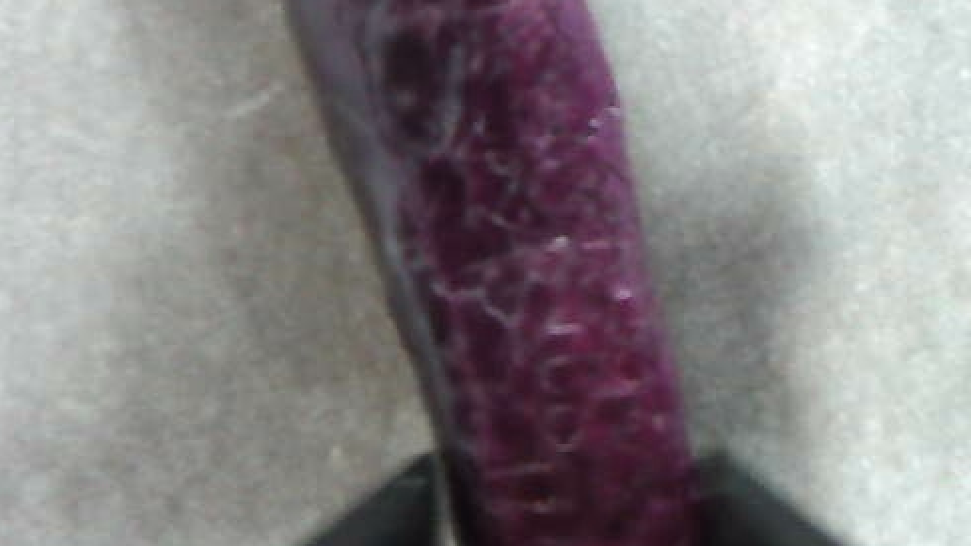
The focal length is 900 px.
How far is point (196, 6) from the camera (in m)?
0.154
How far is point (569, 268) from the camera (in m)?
0.111
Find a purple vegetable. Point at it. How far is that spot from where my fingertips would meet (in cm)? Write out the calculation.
Where the fingertips would meet: at (570, 480), depth ≈ 13.3 cm
Purple vegetable: at (519, 359), depth ≈ 11.1 cm
Forward = object depth - fingertip depth = 11.1 - 13.3 = -2.2 cm
Right of the fingertips ≈ -0.6 cm
Down from the fingertips ≈ -1.9 cm
Straight-line distance = √(forward² + right² + down²) = √((-2.2)² + (-0.6)² + (-1.9)²) = 3.0 cm
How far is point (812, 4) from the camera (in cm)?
16.7
